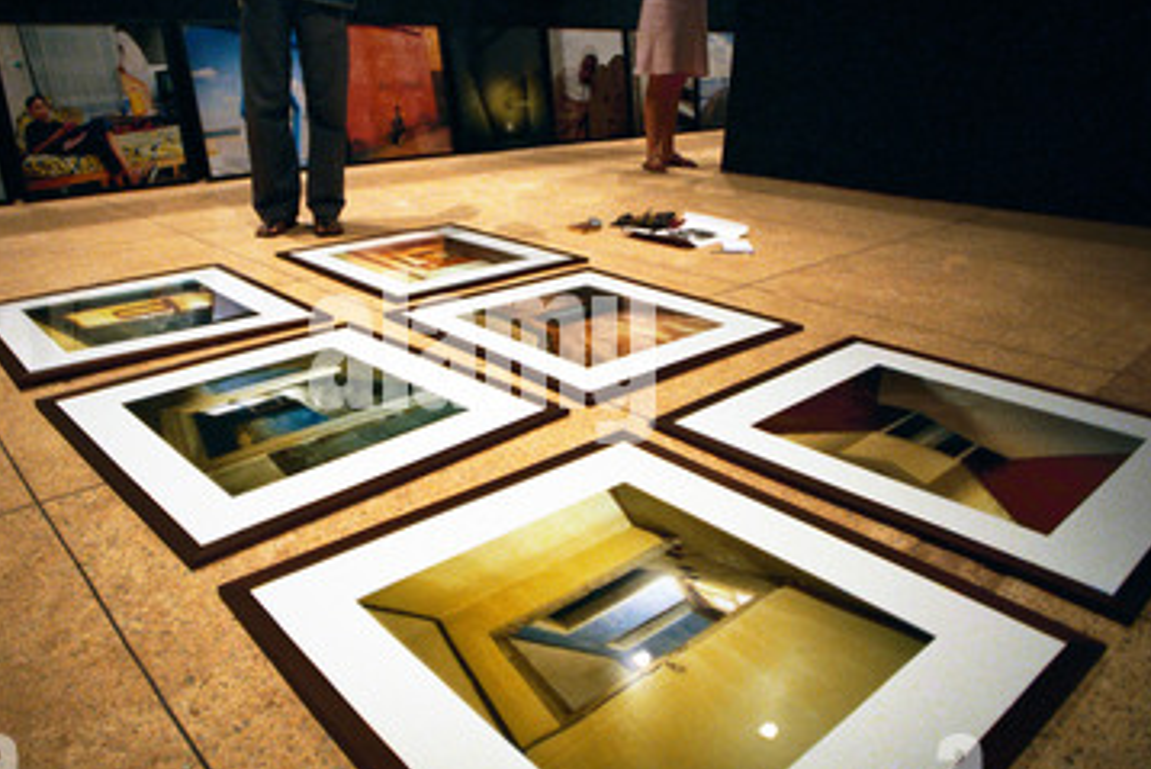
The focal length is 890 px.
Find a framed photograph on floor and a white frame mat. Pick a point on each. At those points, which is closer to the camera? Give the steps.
Framed photograph on floor: at (654, 664), depth ≈ 138.7 cm
White frame mat: at (303, 490), depth ≈ 185.5 cm
Compare the depths: 138.7 < 185.5
Closer to the camera: framed photograph on floor
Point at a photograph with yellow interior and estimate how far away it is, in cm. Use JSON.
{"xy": [644, 657], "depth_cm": 140.1}
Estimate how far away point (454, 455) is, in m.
1.98
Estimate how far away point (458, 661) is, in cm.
139.9
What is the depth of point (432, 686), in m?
1.36
